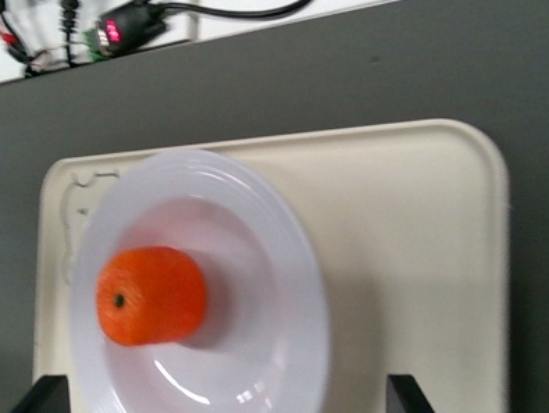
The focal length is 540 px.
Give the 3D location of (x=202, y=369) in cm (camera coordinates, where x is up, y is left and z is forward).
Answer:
(-11.3, 5.0, 37.3)

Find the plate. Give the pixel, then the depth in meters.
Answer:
(250, 397), 0.347 meters

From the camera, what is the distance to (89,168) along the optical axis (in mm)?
450

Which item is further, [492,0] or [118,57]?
[118,57]

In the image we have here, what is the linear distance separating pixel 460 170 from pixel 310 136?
8.8cm

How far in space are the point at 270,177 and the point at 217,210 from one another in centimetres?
4.8

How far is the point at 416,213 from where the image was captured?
0.975ft

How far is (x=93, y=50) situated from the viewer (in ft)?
1.489

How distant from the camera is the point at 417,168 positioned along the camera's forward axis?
0.977 ft

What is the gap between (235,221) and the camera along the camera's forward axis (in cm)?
36.2

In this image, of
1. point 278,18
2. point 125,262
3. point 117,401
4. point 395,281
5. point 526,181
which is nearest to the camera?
point 526,181

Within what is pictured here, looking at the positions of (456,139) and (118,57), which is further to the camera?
(118,57)

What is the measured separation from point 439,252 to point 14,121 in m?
0.431

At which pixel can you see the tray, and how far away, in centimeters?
[417, 231], 29.6 centimeters

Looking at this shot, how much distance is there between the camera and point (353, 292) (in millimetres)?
315

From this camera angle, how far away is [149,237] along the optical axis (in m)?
0.403

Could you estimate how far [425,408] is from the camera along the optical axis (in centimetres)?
13.0

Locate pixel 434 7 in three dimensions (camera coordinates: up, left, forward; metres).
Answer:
(0.110, -0.088, 0.300)

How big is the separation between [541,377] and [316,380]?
110 millimetres
